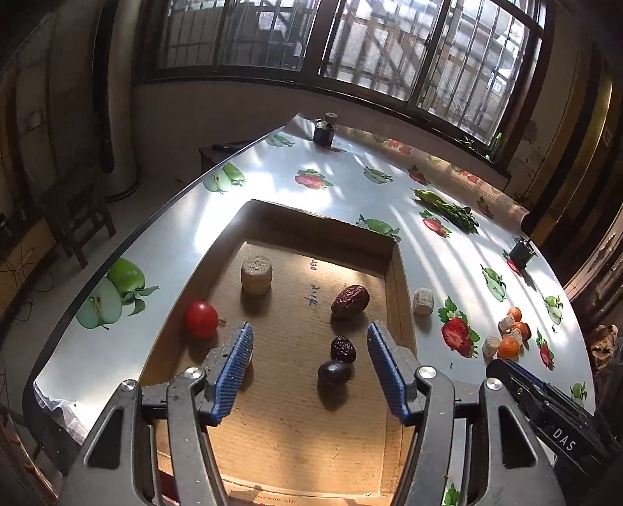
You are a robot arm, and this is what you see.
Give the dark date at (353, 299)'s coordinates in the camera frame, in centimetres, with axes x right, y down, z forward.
(4.3, 3.7, 23.4)
